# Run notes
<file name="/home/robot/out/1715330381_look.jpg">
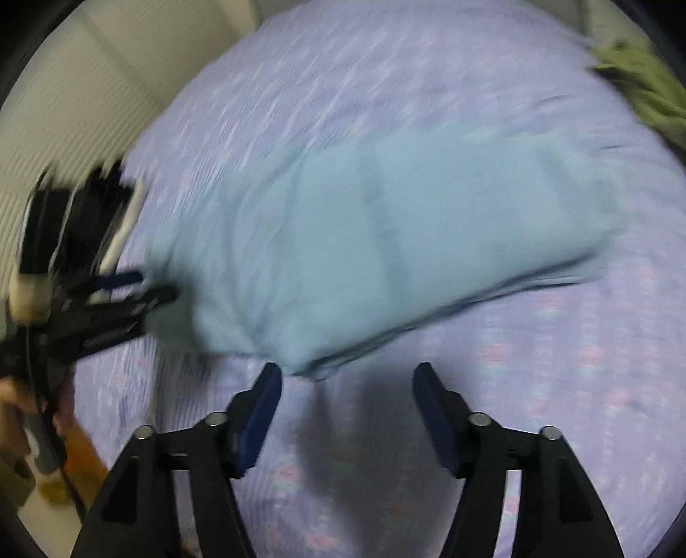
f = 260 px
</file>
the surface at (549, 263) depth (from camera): 157 mm
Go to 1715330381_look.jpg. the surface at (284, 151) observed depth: 273 mm
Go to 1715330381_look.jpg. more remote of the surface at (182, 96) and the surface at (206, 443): the surface at (182, 96)
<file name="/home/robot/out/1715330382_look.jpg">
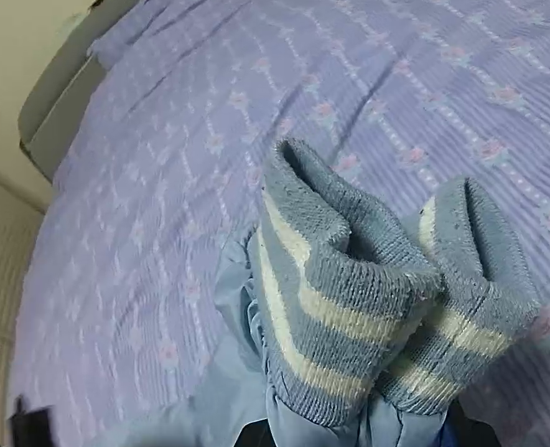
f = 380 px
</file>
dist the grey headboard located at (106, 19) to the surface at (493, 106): 1622 mm
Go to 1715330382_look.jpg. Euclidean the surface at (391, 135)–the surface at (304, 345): 281 mm
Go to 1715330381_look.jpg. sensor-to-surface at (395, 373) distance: 184 mm
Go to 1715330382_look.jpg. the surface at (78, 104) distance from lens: 1464 mm
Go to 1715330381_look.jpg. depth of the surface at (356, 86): 282 mm
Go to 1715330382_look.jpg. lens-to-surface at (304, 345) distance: 71 mm
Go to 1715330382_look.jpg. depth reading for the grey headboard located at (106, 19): 1354 mm
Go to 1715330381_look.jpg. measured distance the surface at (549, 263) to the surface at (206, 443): 229 mm
